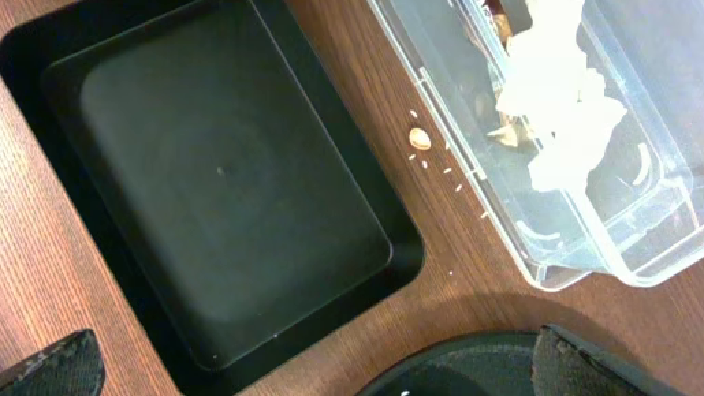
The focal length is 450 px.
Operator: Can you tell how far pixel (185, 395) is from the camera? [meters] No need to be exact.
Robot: 0.26 m
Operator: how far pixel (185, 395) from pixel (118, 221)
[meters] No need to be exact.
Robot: 0.13 m
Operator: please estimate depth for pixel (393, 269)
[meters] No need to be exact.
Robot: 0.34 m
